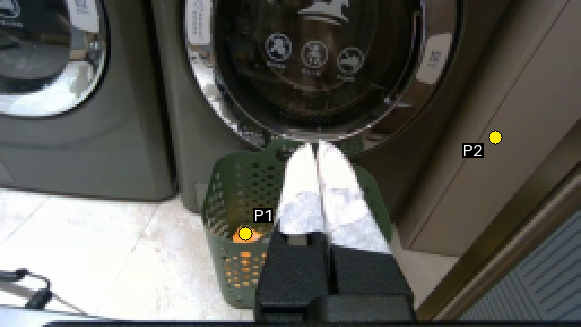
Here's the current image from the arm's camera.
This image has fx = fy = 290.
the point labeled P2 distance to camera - 651 millimeters
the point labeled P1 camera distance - 811 millimeters
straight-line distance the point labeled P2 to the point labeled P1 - 657 millimeters
